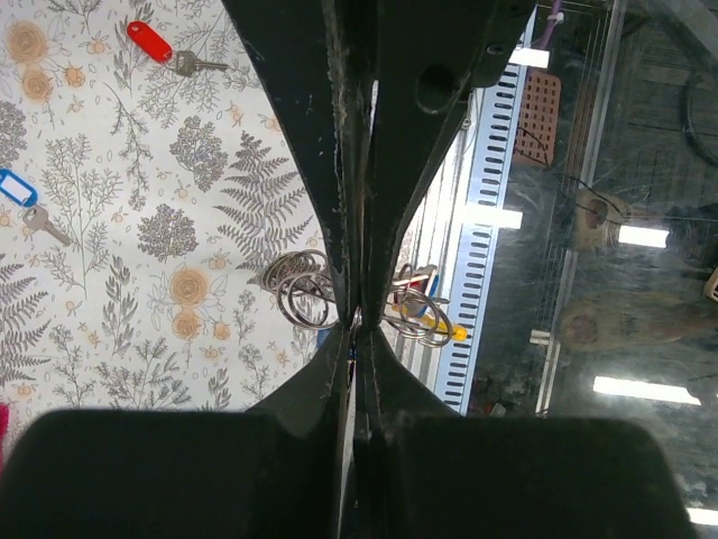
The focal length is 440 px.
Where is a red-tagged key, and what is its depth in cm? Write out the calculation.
Location: (148, 39)
Opposite edges: (130, 23), (168, 59)
Size in pixels = √((168 − 130)² + (59 − 23)²) = 52 px
Actual size ≈ 5.0 cm
Depth = focal length × actual size / size in pixels = 440 × 5.0 / 52 = 42.3 cm
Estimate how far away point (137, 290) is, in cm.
45.7
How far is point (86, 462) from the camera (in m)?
0.031
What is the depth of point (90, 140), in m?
0.441
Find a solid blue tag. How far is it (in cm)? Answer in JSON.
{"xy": [18, 197], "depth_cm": 44.2}
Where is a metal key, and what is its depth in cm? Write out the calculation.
Location: (36, 218)
Opposite edges: (28, 209), (64, 245)
Size in pixels = √((64 − 28)² + (245 − 209)²) = 51 px
Actual size ≈ 5.1 cm
Depth = focal length × actual size / size in pixels = 440 × 5.1 / 51 = 44.0 cm
